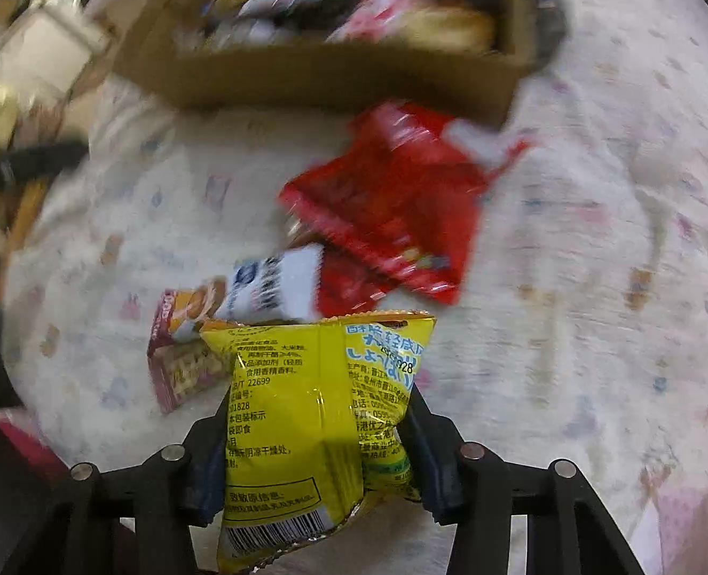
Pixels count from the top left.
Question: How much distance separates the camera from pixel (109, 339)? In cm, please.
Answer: 18.4 centimeters.

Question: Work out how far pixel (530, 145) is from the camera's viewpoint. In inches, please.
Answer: 7.1 inches.

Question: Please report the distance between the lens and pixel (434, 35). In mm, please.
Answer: 138 millimeters.

